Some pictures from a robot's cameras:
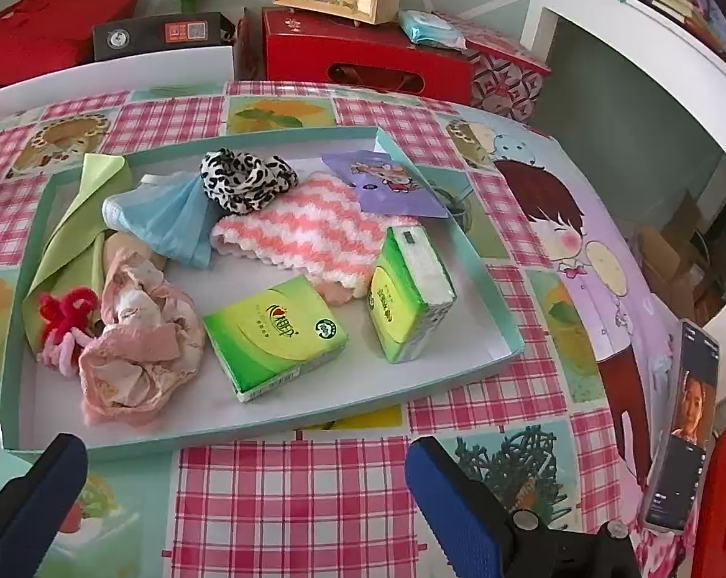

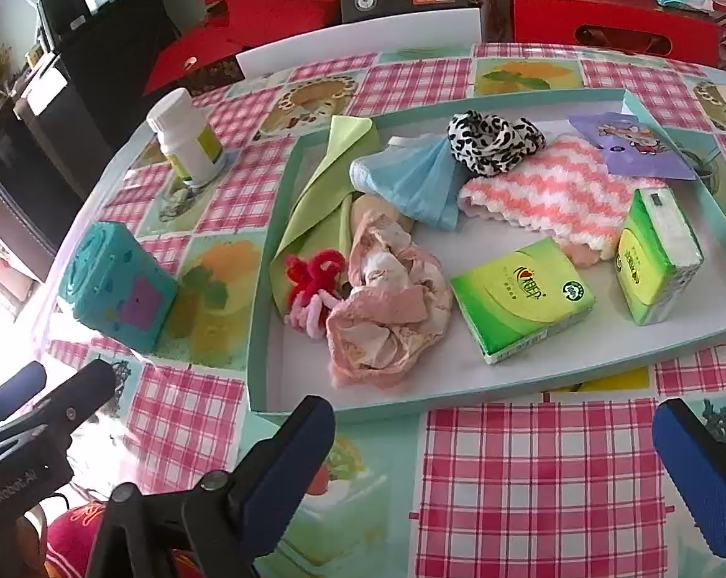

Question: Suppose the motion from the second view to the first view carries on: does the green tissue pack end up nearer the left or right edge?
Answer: left

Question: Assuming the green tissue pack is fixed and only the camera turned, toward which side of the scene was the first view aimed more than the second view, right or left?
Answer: right

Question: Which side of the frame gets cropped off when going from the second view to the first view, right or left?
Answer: left

